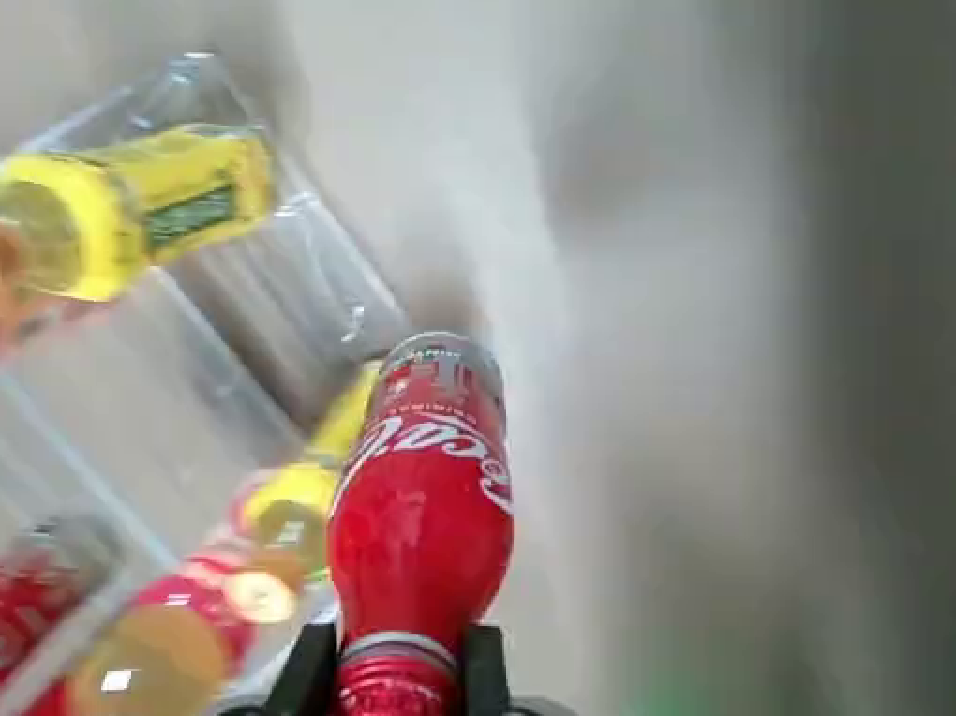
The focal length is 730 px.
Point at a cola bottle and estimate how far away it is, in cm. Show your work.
Location: (418, 546)
Endpoints: (330, 573), (504, 575)
Size in the image = √((504 - 330)² + (575 - 573)²) = 174 px
Physical size ≈ 4.2 cm
Depth = focal length × physical size / size in the image = 730 × 4.2 / 174 = 17.6 cm
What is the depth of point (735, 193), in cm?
39.8
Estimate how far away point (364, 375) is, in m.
0.47
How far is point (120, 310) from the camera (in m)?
0.54
